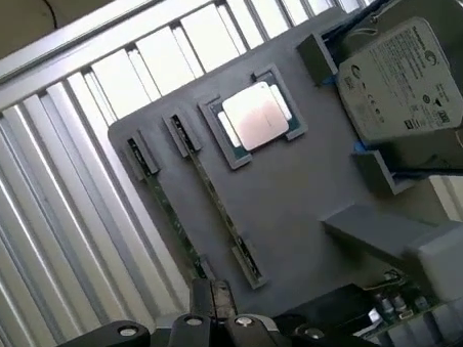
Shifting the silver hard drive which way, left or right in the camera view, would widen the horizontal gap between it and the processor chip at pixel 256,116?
right
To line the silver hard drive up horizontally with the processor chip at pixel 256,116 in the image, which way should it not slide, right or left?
right
